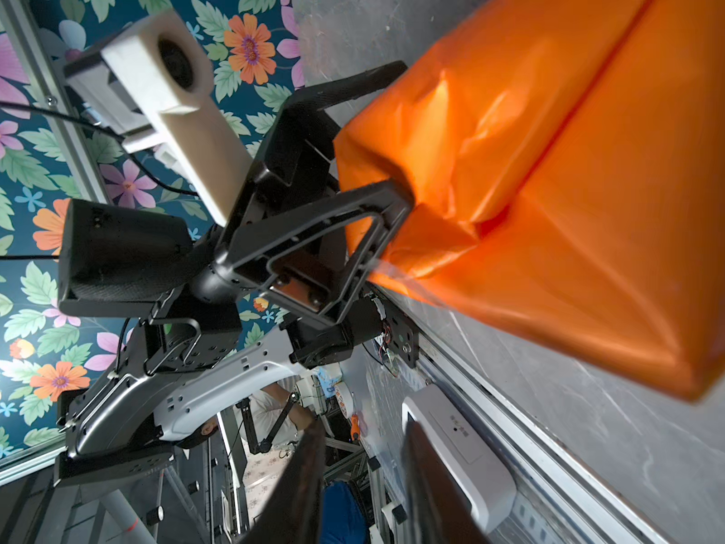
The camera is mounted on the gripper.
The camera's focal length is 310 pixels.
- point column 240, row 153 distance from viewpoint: 17.7cm
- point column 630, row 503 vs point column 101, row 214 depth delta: 3.1cm
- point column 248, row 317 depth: 74.9cm
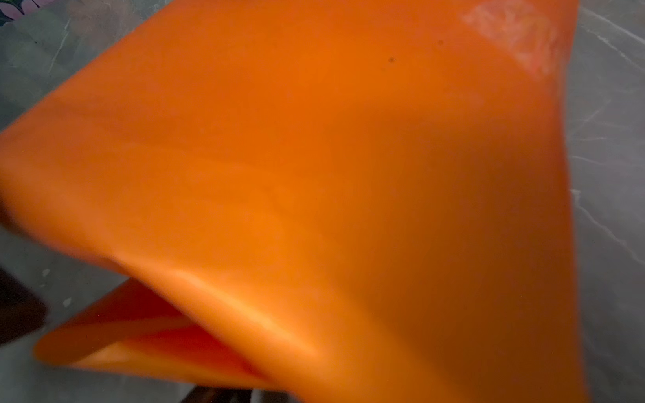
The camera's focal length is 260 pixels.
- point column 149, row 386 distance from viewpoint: 11.5cm
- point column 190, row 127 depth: 6.5cm
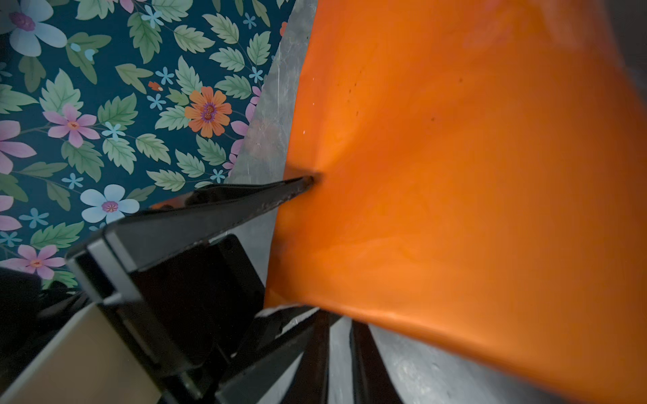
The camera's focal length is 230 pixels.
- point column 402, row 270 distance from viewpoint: 6.1cm
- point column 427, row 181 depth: 6.2cm
